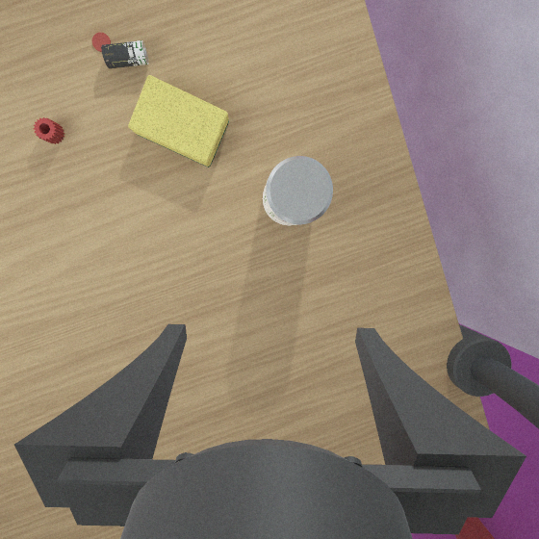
distance, fingertips to the battery at (124, 54): 0.449 m.
jaw alignment to the sponge at (179, 121): 0.119 m left, 0.050 m up.
finger alignment to pixel (313, 109): 0.053 m right, 0.062 m up.
the sponge at (179, 121) approach-axis distance ahead of gripper: 0.358 m.
